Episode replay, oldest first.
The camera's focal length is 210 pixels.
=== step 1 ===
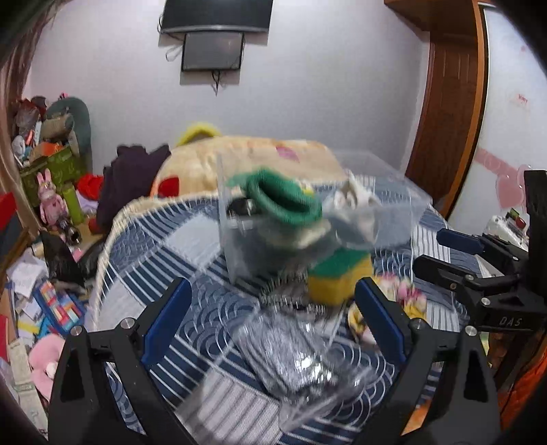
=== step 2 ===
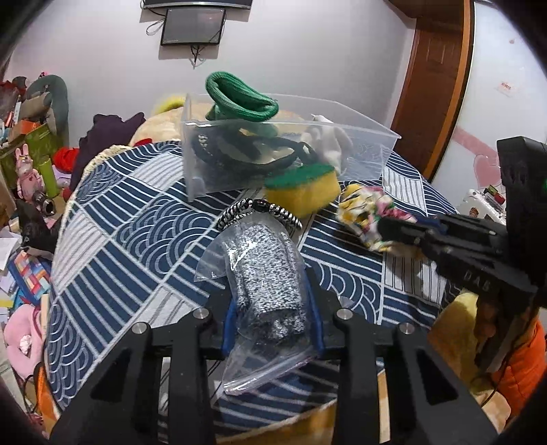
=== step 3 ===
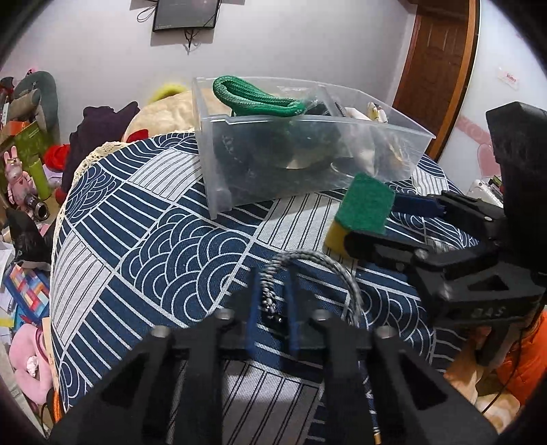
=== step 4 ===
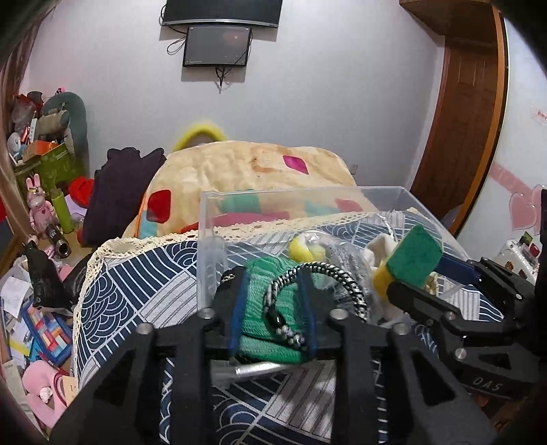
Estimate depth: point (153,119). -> 112.4 cm
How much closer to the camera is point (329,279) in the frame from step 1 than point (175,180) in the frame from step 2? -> 5.3 cm
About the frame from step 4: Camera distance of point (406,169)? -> 195.7 cm
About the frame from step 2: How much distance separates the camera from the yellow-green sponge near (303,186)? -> 16.1 cm
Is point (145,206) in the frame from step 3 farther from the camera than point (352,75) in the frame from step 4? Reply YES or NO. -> NO
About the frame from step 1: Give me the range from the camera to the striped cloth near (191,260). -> 22.3 cm
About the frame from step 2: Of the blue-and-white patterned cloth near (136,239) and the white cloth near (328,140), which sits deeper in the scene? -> the white cloth
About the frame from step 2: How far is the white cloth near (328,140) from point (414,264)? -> 14.7 cm
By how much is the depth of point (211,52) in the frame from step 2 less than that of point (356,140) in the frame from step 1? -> 71.1 cm
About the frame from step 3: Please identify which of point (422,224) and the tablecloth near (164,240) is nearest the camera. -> the tablecloth near (164,240)
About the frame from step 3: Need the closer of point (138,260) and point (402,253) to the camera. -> point (402,253)
